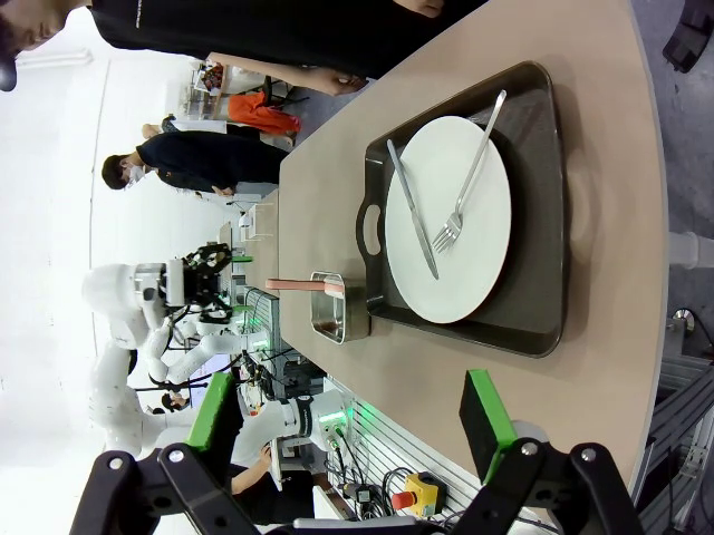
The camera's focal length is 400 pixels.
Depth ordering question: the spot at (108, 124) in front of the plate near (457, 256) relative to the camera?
Nope
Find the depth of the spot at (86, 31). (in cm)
Approximately 313.3 centimeters.
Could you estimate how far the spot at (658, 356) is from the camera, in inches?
Its depth is about 10.3 inches.
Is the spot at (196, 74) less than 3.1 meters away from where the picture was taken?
Nope
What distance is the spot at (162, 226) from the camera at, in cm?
Its depth is about 417.0 centimeters.
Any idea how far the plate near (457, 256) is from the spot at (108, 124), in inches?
~187.4 inches
